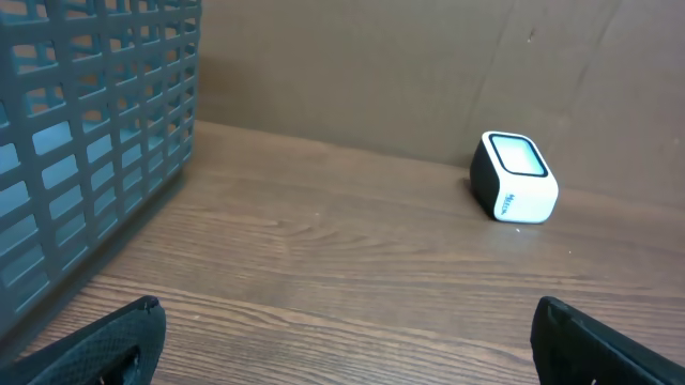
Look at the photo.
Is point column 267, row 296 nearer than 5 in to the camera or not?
No.
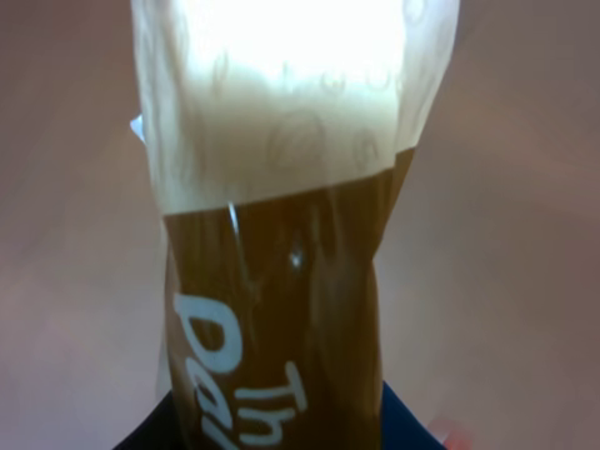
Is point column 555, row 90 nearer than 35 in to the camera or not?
Yes.
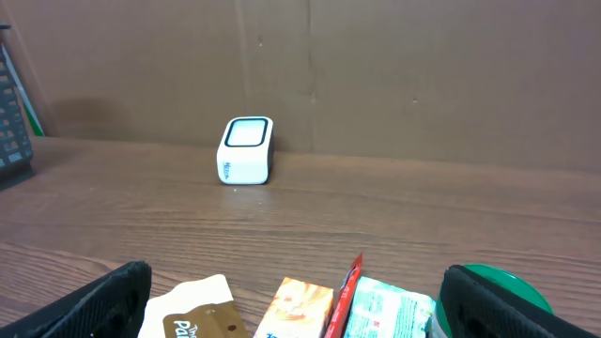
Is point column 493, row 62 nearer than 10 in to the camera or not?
No.
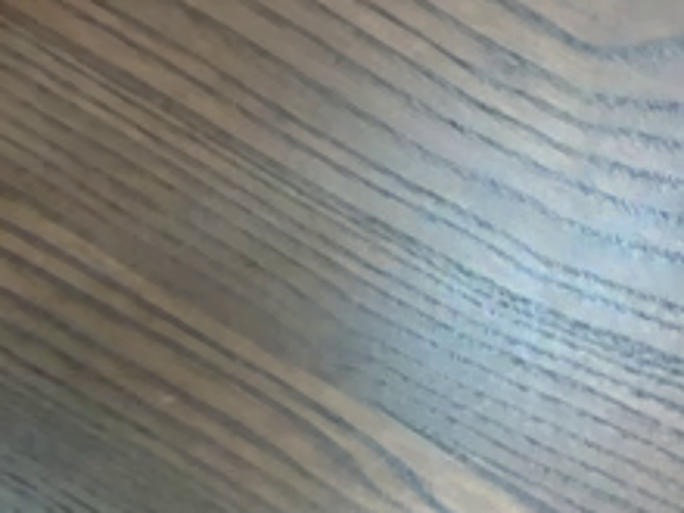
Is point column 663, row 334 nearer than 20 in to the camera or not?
Yes.
